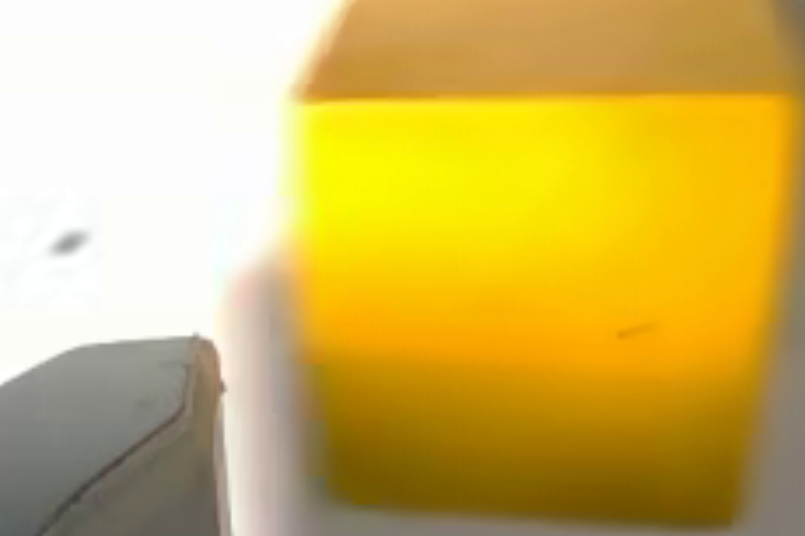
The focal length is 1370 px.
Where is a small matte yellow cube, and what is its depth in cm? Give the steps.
Pixel: (544, 152)
Edges: (299, 233), (785, 245)
Size in the image = √((785 − 299)² + (245 − 233)²) = 486 px
Real size ≈ 3.8 cm
Distance from the camera = focal length × real size ÷ size in the image = 1370 × 3.8 ÷ 486 = 10.7 cm
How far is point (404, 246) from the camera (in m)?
0.114
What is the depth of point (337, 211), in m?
0.114
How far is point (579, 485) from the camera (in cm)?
12.1
